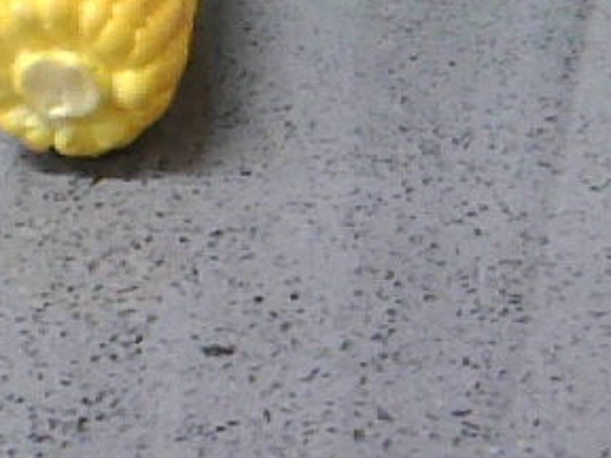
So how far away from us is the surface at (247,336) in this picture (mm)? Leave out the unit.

205

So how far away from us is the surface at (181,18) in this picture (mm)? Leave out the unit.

255

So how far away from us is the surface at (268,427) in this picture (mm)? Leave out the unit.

184

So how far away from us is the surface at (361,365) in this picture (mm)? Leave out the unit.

198

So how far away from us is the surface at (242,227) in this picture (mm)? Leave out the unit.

235

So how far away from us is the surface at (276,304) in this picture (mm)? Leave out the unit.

213

